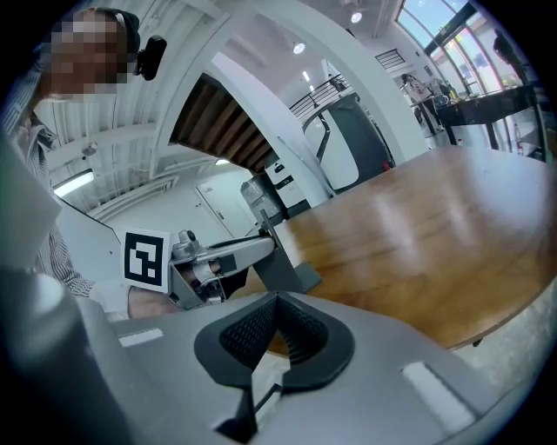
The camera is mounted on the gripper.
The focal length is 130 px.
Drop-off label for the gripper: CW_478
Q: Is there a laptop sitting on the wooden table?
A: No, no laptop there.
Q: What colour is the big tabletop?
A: The tabletop is a warm brown wood colour.
Q: Determine whether the spot at <287, 265> is positioned farther from the camera than point <299, 109>. Write 1 for yes and 0 for no.
A: 0
Q: Point <157, 222> is less than 1.6 m from camera, true? Write 1 for yes and 0 for no.
A: 0
Q: Need depth of point <310, 246> from the camera. Measure in m.
A: 0.34 m
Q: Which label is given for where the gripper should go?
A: CW_478
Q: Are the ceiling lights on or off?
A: The ceiling lights are on.
